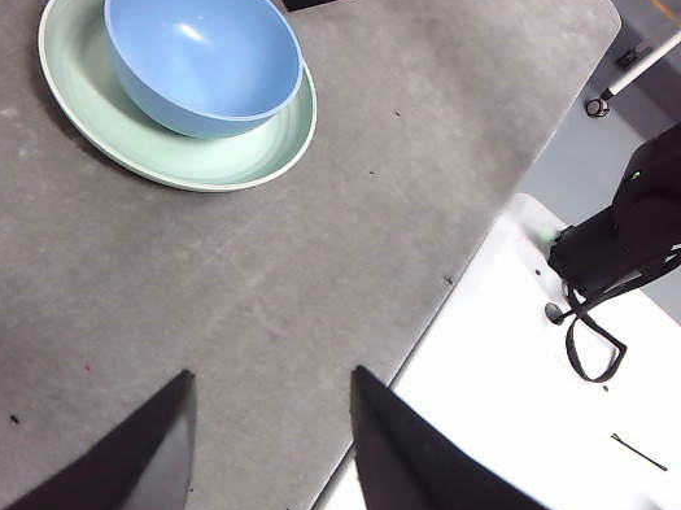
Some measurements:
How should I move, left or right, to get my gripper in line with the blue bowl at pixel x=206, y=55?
Left, judging by the image.

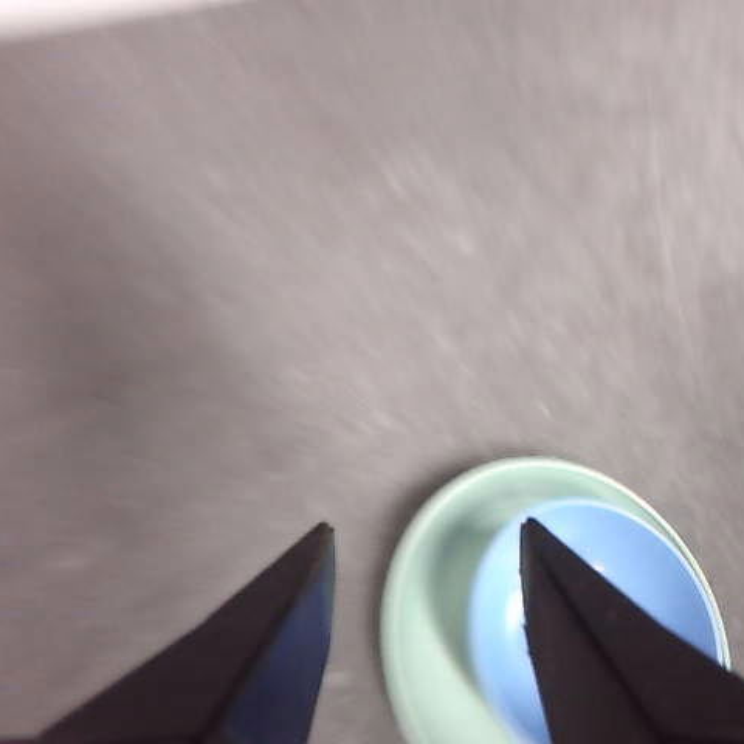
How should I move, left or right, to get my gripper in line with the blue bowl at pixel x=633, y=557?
Right, judging by the image.

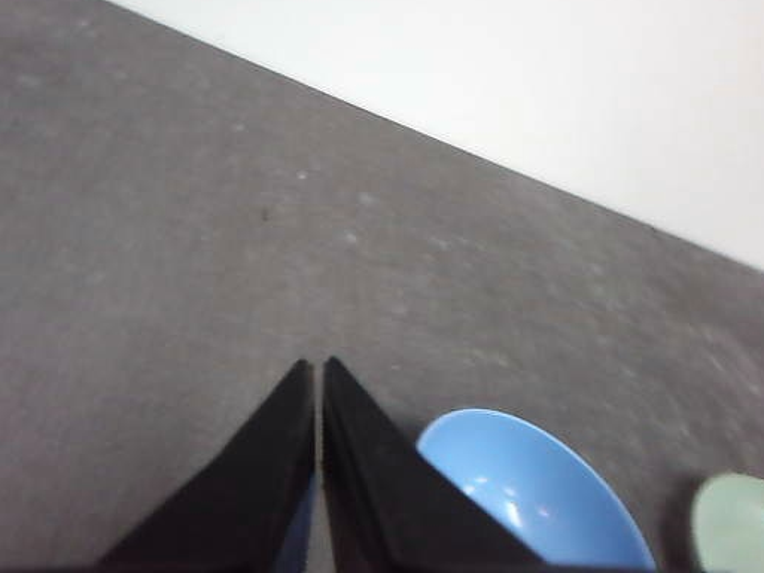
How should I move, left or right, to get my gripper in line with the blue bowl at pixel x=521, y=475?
Right, judging by the image.

